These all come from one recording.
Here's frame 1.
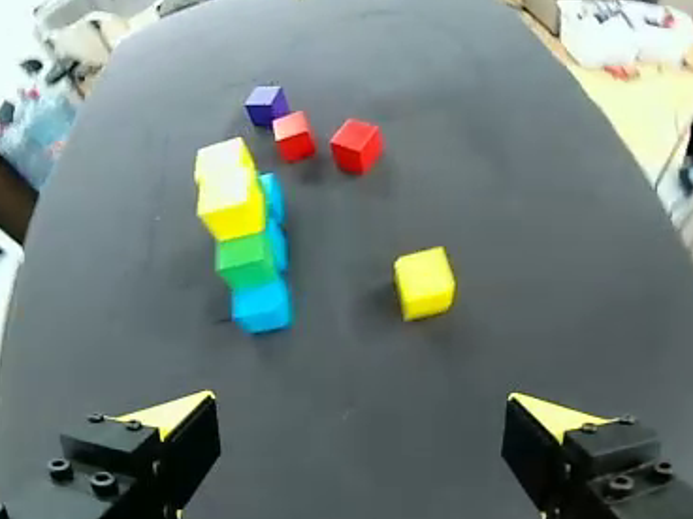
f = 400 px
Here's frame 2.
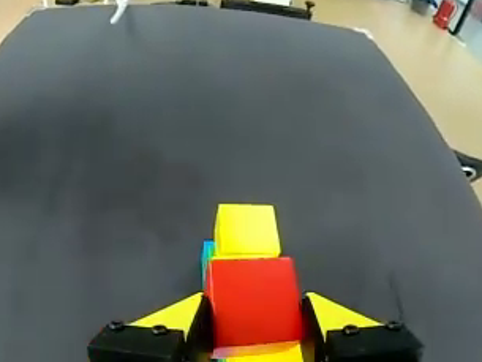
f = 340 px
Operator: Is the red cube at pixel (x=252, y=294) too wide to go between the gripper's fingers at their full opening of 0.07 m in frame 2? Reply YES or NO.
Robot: NO
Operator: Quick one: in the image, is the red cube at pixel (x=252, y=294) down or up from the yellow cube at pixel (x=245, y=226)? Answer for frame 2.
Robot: down
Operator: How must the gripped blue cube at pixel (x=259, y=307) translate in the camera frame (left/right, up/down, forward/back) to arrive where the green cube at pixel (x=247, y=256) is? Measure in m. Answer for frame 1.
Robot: left: 0.003, up: 0.033, back: 0.014
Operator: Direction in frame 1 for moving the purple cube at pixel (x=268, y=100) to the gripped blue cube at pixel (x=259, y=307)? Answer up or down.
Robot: down
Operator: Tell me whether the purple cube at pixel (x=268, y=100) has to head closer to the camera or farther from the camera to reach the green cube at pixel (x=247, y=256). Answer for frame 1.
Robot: closer
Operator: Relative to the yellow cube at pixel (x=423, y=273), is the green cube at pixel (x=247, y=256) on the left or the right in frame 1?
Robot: left
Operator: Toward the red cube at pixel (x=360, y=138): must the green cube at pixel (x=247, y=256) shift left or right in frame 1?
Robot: right
